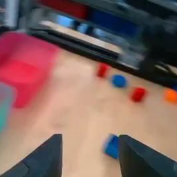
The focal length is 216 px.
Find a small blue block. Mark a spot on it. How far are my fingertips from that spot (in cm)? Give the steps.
Where the fingertips would meet: at (91, 147), depth ≈ 11.0 cm
Small blue block: at (112, 146), depth ≈ 36.8 cm
Forward = object depth − fingertip depth = 36.8 − 11.0 = 25.8 cm
Right of the fingertips ≈ 6.1 cm
Down from the fingertips ≈ 4.4 cm
Straight-line distance = √(forward² + right² + down²) = √(25.8² + 6.1² + 4.4²) = 26.9 cm
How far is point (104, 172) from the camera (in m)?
0.349
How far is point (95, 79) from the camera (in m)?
0.566
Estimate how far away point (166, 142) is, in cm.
44.7
